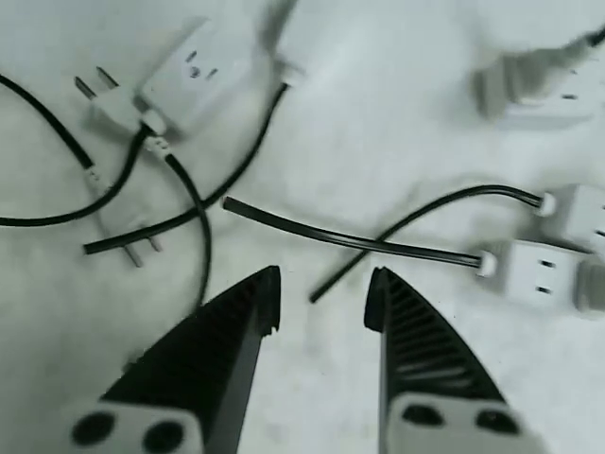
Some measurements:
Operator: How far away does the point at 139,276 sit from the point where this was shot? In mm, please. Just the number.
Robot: 215
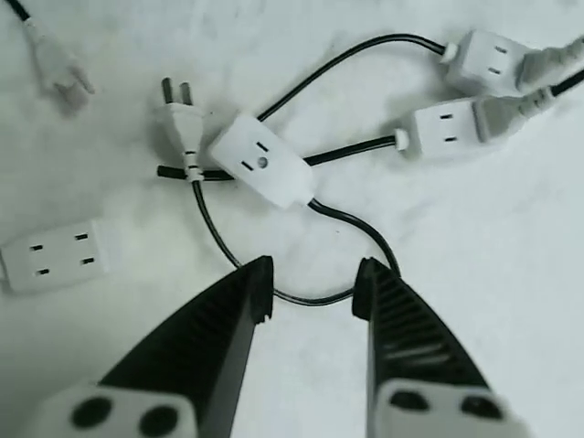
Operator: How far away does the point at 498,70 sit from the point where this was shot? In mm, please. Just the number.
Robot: 219
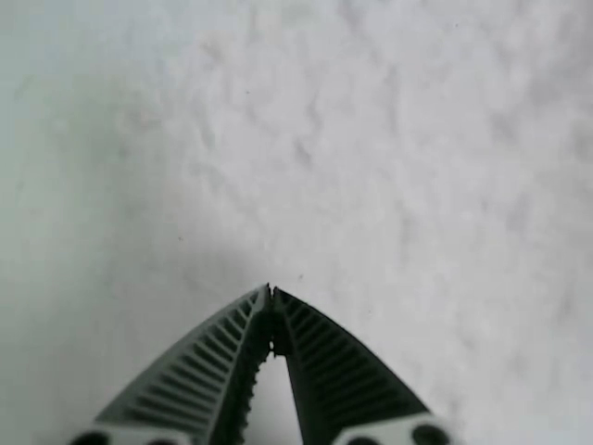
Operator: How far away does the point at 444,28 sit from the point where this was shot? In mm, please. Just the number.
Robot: 133
